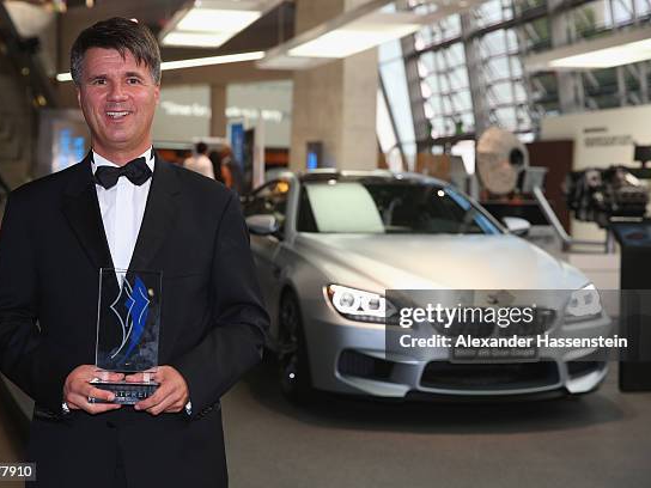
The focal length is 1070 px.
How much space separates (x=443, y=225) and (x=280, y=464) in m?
2.44

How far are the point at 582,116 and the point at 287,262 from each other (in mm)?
15069

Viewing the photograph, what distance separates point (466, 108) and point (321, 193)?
75.4 ft

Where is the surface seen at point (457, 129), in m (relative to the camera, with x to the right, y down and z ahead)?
(2.61, -2.25, 21.17)

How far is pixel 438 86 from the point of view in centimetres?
3007

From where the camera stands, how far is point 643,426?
570 cm

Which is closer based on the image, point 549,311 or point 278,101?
point 549,311

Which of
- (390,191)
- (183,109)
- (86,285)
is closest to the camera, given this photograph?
(86,285)

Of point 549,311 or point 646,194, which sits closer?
point 549,311

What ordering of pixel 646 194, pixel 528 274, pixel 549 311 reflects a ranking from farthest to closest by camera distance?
pixel 646 194, pixel 528 274, pixel 549 311

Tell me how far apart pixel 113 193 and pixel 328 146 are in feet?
58.4

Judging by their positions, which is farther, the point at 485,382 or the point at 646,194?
the point at 646,194

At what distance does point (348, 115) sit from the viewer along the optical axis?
19143 mm

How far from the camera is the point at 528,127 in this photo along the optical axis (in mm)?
26184

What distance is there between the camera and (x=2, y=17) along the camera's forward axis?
27844mm

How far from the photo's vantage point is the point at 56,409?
6.11 ft

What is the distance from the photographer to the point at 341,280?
5.56 meters

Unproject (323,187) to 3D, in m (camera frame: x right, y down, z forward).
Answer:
(-0.01, -0.36, 6.87)

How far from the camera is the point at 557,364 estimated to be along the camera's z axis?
5452 mm

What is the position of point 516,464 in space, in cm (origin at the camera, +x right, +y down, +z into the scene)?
(87, 100, 487)

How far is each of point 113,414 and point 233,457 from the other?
3.00 metres

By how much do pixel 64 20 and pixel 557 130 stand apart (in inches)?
595

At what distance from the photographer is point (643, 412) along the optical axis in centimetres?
604
